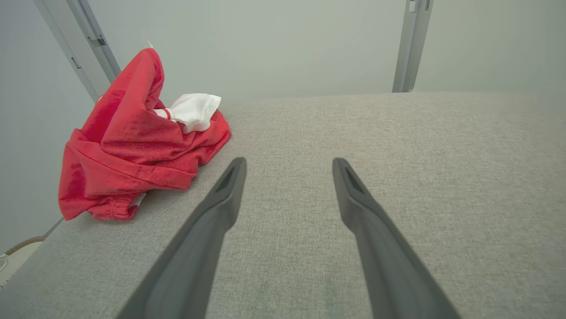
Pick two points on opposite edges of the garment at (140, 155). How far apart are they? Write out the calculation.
Physical size ≈ 12.8 cm
Edges: (90, 114), (180, 189)
Size in pixels = sqrt((180 - 90)^2 + (189 - 114)^2) = 117 px
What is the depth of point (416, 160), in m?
0.229
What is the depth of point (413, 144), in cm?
24.9
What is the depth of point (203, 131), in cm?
27.2
